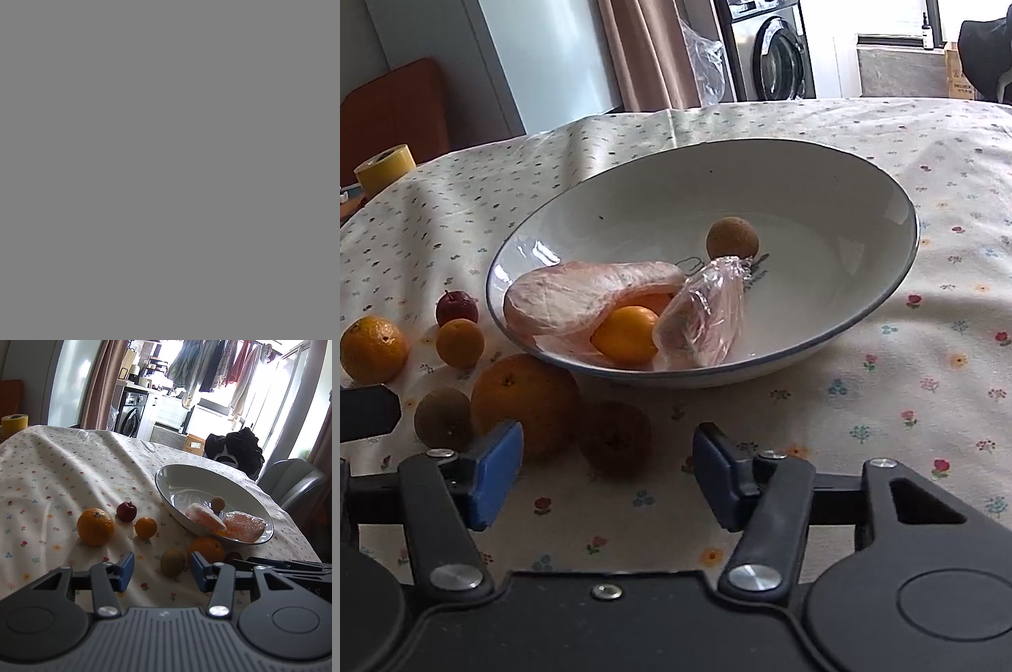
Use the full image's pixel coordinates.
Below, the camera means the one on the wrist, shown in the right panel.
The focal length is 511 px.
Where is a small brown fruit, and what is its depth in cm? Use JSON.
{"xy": [732, 238], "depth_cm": 24.2}
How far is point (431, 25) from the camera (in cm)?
104.4
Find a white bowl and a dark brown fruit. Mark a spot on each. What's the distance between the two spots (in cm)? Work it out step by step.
White bowl: at (852, 180), depth ≈ 23.8 cm
Dark brown fruit: at (614, 439), depth ≈ 17.1 cm
Gap across the image ≈ 16.8 cm
Depth gap = 23.8 - 17.1 = 6.7 cm
Straight-line distance = sqrt(gap across the image^2 + depth gap^2) = sqrt(16.8^2 + 6.7^2) = 18.1 cm
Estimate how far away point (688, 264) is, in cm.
26.6
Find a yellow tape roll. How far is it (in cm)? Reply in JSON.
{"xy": [386, 169], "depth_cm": 58.8}
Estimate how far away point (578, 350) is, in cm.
19.2
